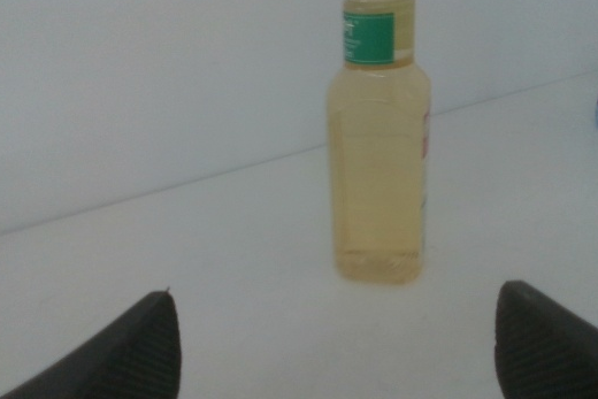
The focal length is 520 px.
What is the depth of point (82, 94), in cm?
43.9
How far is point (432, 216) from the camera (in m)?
0.423
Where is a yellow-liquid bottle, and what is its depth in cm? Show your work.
Position in the image: (378, 101)
Edges: (329, 133), (427, 133)
Size in pixels = 427 − 329 = 98 px
Physical size ≈ 5.9 cm
Distance = focal length × physical size ÷ size in pixels = 520 × 5.9 ÷ 98 = 31.3 cm
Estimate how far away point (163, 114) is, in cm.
47.7
